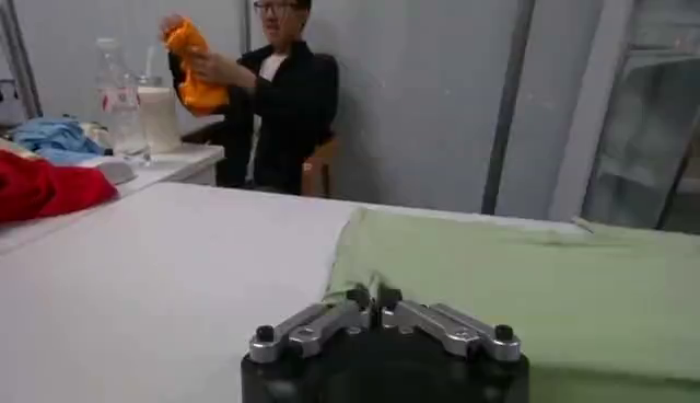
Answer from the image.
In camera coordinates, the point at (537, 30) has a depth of 1.55 meters.
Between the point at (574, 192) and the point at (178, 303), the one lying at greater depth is the point at (574, 192).
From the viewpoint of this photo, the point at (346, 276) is 0.37 meters away.
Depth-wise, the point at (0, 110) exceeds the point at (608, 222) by 0.77 meters.
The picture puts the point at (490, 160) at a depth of 1.76 meters.
